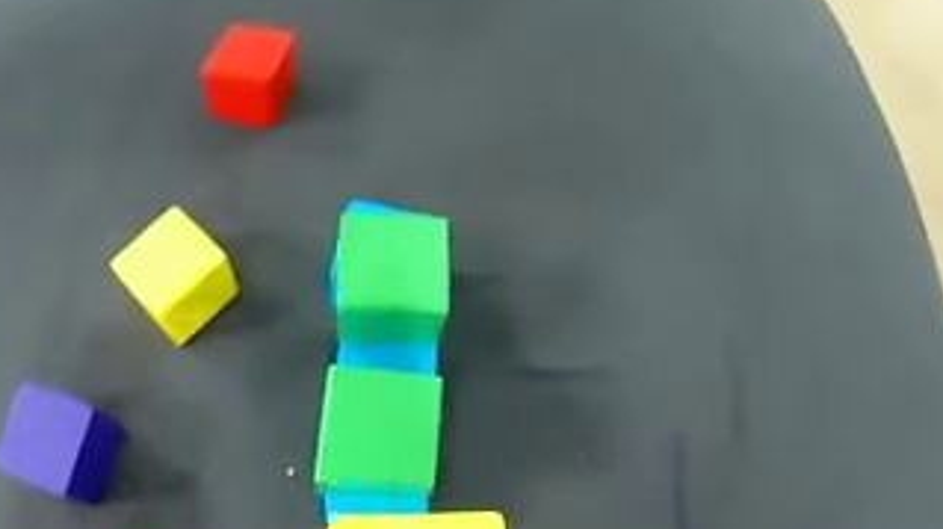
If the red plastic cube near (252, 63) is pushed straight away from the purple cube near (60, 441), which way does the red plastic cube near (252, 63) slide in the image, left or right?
right

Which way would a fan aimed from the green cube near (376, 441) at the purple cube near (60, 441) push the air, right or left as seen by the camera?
left

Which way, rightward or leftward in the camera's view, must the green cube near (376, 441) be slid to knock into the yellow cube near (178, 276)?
leftward

